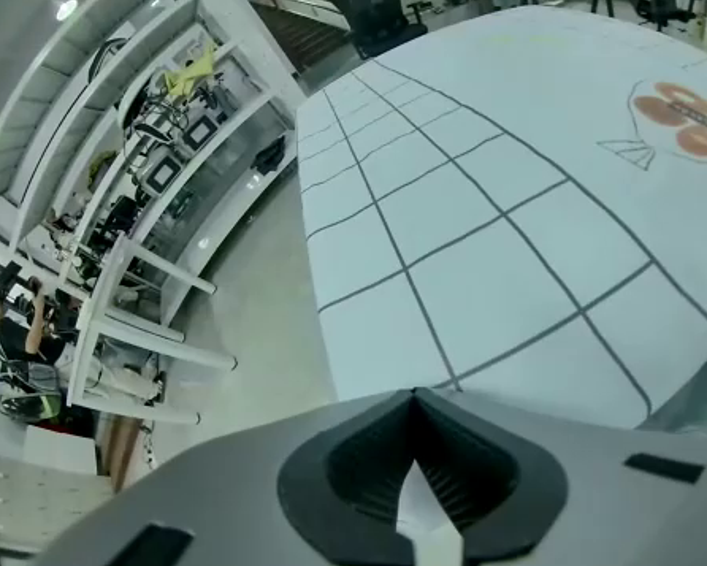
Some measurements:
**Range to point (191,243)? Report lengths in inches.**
Roughly 79.0 inches from the viewpoint.

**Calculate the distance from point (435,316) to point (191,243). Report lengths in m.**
Approximately 2.440 meters.

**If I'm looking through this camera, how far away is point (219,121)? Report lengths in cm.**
The depth is 142.1 centimeters.

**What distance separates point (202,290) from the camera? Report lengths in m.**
About 1.855 meters.

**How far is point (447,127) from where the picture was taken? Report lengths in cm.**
Estimated at 16.7 centimeters.

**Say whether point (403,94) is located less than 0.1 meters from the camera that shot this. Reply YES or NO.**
NO

